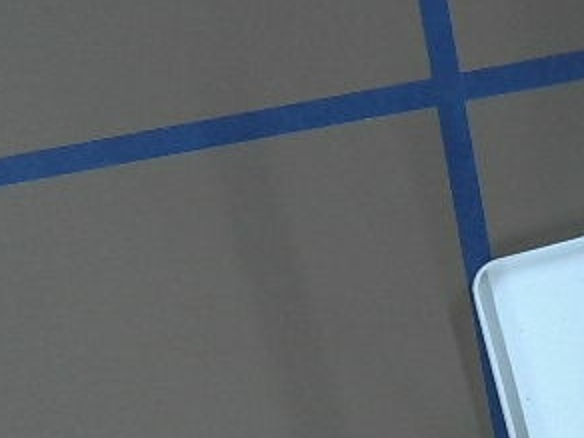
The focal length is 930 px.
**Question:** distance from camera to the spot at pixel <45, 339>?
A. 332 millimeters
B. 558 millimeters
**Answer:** A

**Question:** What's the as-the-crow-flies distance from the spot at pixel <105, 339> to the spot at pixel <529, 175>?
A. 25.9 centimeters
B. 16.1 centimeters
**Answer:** B

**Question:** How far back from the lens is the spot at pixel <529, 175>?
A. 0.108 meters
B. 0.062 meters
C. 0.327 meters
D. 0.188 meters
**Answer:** C

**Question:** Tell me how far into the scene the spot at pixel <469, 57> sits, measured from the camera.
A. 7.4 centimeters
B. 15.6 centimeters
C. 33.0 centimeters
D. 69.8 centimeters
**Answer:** C

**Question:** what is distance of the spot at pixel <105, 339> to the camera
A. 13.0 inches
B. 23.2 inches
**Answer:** A

